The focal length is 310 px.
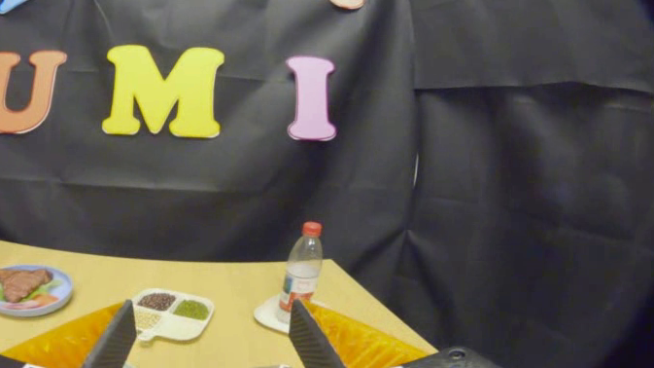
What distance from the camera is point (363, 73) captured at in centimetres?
116.1

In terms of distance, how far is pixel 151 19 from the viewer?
0.75 m

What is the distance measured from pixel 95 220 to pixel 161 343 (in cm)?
53.8

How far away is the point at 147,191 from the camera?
0.78 metres

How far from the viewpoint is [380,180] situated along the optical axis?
3.807 ft

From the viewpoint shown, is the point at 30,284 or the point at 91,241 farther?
the point at 91,241

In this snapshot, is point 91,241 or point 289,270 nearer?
point 289,270

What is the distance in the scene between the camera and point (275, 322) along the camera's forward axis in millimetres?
526

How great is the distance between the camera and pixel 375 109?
116.8 centimetres

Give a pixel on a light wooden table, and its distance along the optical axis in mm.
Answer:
(216, 277), 686 mm

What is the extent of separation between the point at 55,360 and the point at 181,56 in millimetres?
986

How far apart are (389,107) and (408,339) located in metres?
0.96

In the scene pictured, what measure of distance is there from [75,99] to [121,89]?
0.491ft

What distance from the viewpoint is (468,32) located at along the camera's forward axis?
1063 millimetres

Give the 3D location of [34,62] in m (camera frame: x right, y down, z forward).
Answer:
(-0.825, -0.418, 0.546)

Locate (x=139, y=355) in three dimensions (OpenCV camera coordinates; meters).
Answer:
(-0.254, 0.315, 0.347)

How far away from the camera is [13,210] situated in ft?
1.81

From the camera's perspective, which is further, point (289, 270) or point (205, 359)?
point (289, 270)
